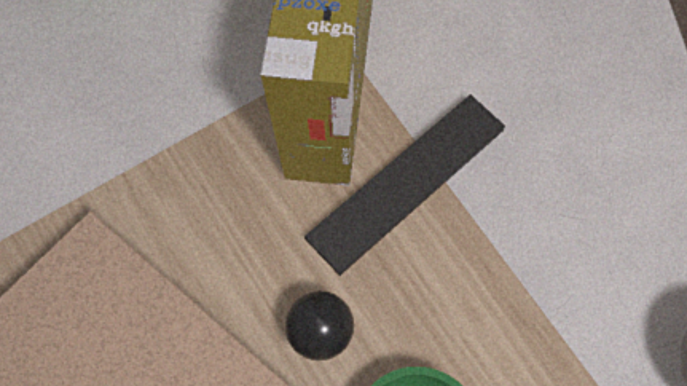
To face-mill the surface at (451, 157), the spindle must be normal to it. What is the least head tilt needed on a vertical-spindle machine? 1°
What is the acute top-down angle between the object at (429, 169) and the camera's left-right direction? 42°
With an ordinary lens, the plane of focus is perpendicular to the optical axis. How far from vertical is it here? 68°
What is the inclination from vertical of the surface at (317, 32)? 90°
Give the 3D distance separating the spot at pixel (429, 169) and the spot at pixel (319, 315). 12.5 centimetres
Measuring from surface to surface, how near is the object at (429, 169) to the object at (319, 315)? 1.9 centimetres
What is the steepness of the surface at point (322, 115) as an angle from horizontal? 90°
